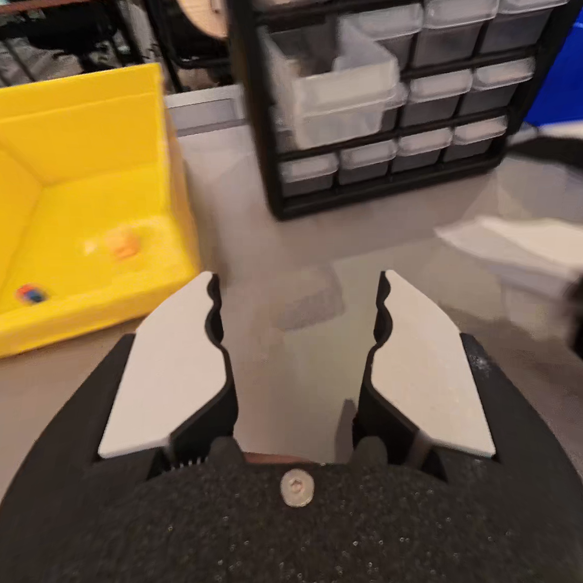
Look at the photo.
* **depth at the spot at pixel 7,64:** 3021mm.
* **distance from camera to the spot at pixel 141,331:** 91mm.
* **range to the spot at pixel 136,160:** 388mm.
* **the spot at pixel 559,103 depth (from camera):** 327mm.
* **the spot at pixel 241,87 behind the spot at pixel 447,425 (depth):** 179mm.
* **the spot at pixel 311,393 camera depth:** 195mm.
